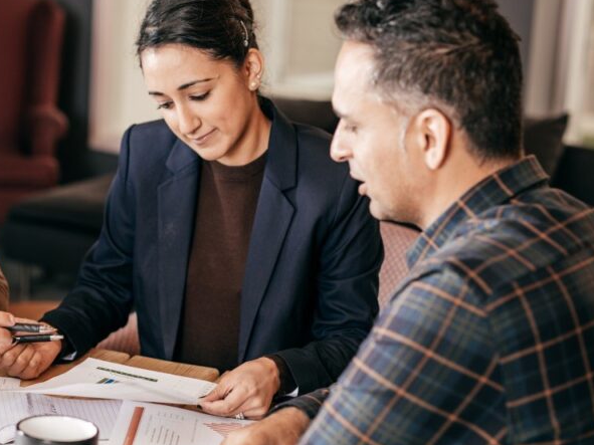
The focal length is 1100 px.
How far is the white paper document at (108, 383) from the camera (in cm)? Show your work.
Edge pixels: (28, 384), (203, 397)
Actual size ≈ 27.7 cm
Size in the image = √((203 - 28)² + (397 - 384)²) = 175 px
Depth = focal length · actual size / size in the image = 1100 · 27.7 / 175 = 174.1 cm
